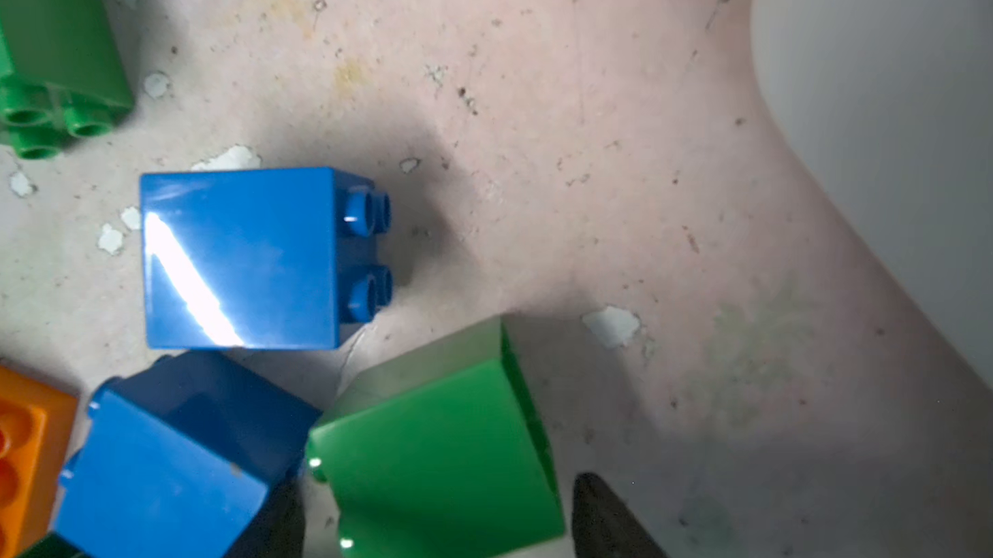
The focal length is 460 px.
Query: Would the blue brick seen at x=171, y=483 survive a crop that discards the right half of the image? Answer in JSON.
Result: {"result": "yes"}
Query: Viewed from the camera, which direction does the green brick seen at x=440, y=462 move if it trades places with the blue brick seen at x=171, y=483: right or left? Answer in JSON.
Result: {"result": "left"}
